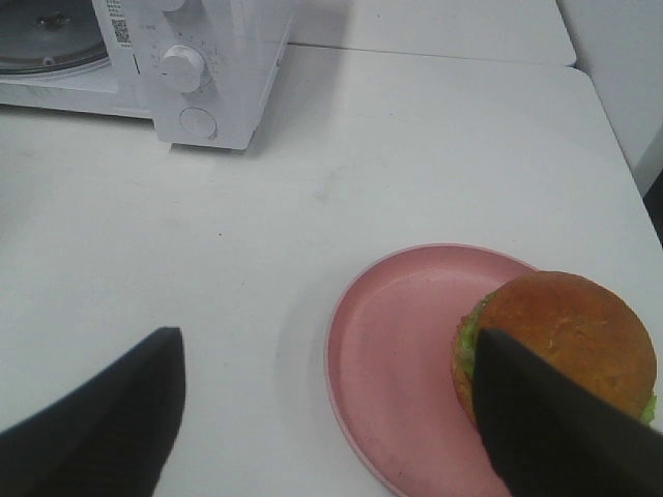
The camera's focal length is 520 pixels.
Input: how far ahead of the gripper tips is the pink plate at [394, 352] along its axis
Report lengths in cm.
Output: 22.5
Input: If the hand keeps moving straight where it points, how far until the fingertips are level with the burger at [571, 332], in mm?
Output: 149
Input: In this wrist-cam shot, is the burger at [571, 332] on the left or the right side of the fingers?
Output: right
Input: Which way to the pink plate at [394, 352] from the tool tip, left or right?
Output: right
